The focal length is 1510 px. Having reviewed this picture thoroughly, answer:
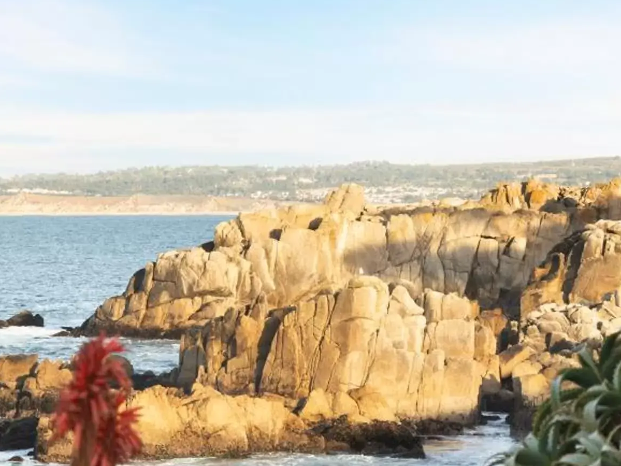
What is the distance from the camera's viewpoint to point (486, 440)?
39.5 meters

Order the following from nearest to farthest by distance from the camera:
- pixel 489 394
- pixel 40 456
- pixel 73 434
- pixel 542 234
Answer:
pixel 73 434 → pixel 40 456 → pixel 489 394 → pixel 542 234

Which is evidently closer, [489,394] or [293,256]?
[489,394]

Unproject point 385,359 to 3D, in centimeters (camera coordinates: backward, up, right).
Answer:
(-4167, -349, 207)

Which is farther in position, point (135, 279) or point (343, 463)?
point (135, 279)

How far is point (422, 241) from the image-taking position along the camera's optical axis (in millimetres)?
67182

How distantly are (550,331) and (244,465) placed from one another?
1482 centimetres

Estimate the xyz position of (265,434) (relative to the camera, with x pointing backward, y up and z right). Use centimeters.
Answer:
(-3781, -506, -114)

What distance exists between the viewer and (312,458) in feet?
123

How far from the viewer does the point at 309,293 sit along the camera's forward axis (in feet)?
149

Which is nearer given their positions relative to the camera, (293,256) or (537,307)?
(537,307)

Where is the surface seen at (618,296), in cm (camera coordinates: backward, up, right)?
(-5533, -235, 1117)

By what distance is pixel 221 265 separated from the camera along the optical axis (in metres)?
68.0

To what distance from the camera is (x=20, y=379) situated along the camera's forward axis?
1828 inches

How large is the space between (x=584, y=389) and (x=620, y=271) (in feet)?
179

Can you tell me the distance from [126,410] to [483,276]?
64.7 metres

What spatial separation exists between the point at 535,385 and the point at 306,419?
23.4 feet

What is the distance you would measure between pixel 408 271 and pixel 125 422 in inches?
2543

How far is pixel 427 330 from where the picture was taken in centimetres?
4313

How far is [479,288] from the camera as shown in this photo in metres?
66.1

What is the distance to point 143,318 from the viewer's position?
225 feet

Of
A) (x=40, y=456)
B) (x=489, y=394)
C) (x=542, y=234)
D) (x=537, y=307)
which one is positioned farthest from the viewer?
(x=542, y=234)

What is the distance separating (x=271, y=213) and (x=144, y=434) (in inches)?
1510
